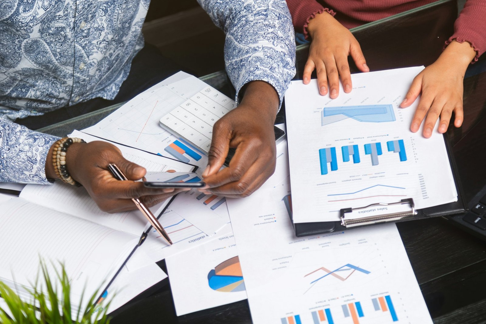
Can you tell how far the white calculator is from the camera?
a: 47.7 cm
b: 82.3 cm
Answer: b
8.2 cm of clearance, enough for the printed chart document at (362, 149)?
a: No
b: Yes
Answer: a
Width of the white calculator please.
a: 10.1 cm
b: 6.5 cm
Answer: a
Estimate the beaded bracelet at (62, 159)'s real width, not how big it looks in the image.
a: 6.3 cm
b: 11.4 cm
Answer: a
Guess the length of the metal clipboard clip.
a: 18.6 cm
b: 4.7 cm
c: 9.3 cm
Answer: c
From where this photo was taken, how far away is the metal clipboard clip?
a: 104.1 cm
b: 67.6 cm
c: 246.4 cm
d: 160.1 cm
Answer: b
